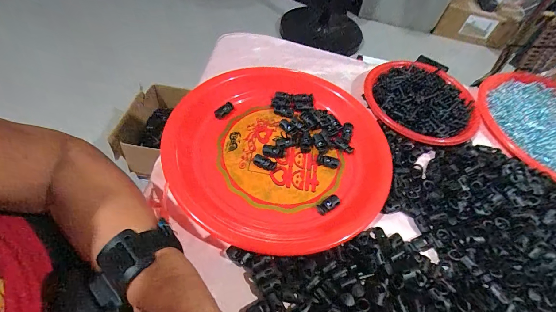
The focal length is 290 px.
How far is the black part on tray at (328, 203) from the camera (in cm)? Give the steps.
Edges: (317, 212), (338, 197)
Physical size ≈ 2.8 cm
Size in pixels = √((338 − 317)² + (212 − 197)²) = 26 px
Distance = focal length × physical size ÷ size in pixels = 290 × 2.8 ÷ 26 = 31.2 cm
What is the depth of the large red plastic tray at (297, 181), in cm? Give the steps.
Edges: (160, 160), (392, 160)
Physical size ≈ 28.1 cm
Size in pixels = 392 − 160 = 232 px
Distance = focal length × physical size ÷ size in pixels = 290 × 28.1 ÷ 232 = 35.1 cm
